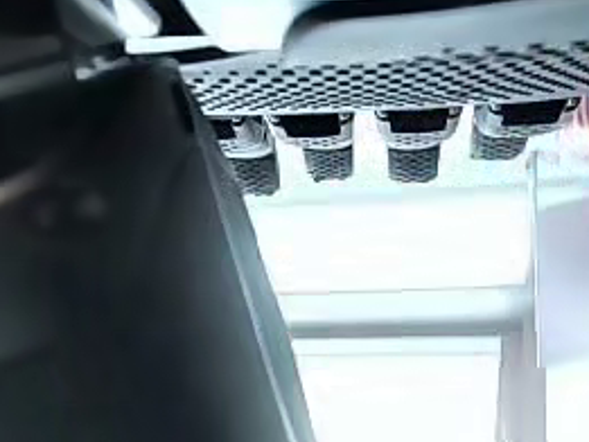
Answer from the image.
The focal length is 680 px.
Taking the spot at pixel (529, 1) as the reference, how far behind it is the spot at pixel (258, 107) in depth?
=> Roughly 43 millimeters.
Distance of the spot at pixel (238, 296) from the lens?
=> Close to 63 millimeters.
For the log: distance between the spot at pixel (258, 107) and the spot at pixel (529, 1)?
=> It comes to 50 millimeters.
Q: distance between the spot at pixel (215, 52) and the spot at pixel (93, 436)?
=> It's about 41 millimeters.
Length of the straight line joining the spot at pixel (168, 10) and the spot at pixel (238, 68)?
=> ~19 millimeters
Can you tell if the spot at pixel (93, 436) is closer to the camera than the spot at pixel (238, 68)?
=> Yes.
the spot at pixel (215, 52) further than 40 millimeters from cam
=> Yes.
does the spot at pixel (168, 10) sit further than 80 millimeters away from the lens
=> No.
